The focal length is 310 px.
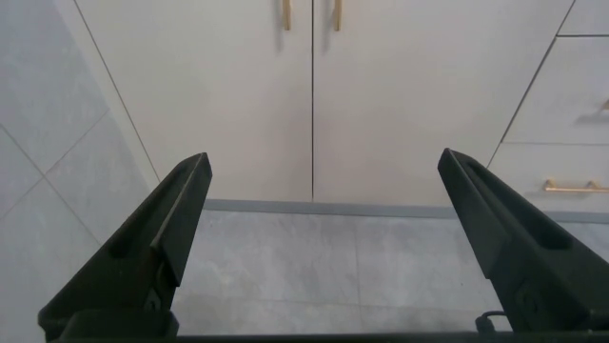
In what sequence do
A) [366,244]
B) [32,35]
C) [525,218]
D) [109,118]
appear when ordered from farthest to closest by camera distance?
[366,244], [109,118], [32,35], [525,218]

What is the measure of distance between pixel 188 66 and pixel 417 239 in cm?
72.7

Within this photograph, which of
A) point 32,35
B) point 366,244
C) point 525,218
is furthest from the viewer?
point 366,244

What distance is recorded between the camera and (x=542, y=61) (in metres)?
0.53

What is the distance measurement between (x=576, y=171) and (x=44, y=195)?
3.580ft

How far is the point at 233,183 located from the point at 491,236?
0.74 metres

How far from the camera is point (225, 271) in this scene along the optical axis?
32.19 inches

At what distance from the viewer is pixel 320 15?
0.49 metres

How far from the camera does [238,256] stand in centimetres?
84.8

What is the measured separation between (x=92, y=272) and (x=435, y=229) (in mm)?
942

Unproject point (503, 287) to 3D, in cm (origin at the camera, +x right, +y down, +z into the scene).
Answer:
(5.7, 3.2, 8.5)

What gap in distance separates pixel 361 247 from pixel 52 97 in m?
0.75

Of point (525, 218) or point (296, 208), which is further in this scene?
point (296, 208)

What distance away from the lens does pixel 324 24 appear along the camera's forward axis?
19.70 inches

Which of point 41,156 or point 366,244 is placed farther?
point 366,244

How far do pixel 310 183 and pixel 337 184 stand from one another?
6.8 cm

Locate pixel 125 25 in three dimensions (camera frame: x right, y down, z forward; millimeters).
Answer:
(-298, -248, 511)

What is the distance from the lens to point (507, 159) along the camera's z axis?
2.293ft

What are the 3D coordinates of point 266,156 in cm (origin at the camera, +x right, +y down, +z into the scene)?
(-8.3, -3.8, 71.8)

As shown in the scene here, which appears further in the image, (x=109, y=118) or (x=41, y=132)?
(x=109, y=118)

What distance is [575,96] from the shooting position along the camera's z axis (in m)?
0.58

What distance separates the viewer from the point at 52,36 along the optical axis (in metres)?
0.48

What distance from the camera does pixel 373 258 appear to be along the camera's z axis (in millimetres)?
835
